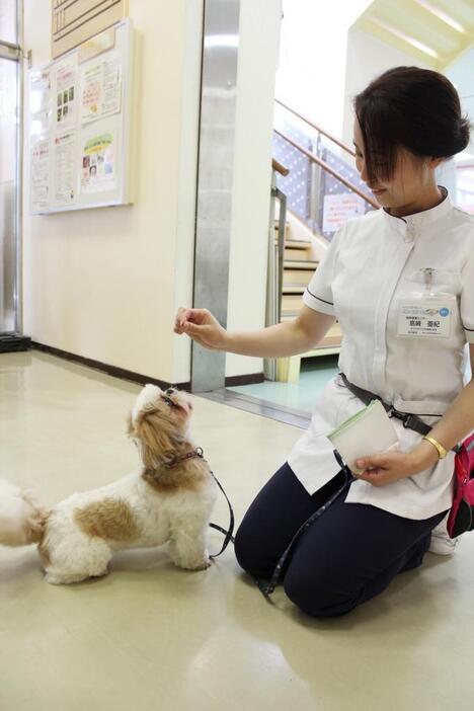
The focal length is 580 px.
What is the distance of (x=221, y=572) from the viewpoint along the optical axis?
1479 mm

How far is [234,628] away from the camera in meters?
1.23

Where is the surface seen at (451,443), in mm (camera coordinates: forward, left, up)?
(1200, -446, -183)

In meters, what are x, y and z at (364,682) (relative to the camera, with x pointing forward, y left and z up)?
(1.08, -0.24, -0.61)

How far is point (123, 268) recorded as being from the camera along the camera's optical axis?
3701 mm

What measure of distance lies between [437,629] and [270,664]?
399 mm

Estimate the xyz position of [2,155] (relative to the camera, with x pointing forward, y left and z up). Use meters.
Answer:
(4.95, 2.01, 1.72)

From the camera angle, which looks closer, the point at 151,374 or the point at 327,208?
the point at 151,374

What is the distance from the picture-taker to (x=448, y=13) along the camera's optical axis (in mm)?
7477

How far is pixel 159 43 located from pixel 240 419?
217cm

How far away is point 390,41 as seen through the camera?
7.75m

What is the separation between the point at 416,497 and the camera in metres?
1.22

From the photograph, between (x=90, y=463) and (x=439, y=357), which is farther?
(x=90, y=463)

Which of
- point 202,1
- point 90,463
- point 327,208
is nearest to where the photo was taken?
point 90,463

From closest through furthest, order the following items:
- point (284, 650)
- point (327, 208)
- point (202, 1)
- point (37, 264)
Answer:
point (284, 650) → point (202, 1) → point (37, 264) → point (327, 208)

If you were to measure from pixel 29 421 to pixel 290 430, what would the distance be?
1.23 m

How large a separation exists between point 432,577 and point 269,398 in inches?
78.3

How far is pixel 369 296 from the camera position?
1.33 metres

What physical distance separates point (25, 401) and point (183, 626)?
2.16m

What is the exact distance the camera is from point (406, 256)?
129 centimetres

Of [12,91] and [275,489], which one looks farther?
[12,91]

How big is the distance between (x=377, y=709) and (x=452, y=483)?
0.49 metres

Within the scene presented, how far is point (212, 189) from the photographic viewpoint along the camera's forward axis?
332 cm
